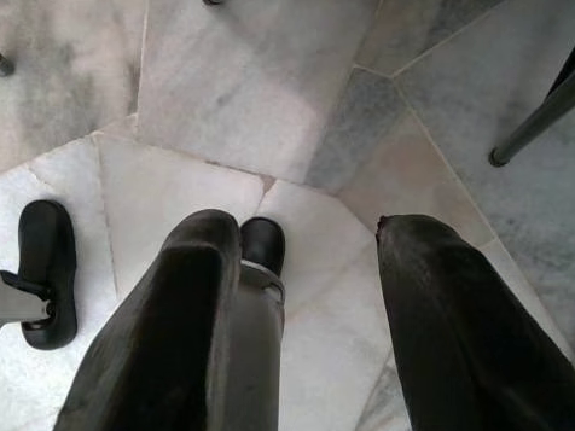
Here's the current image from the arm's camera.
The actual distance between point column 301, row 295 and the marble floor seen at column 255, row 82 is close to 0.290m.
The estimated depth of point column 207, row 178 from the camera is 0.646m.
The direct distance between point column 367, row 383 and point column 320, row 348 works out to 0.078m.
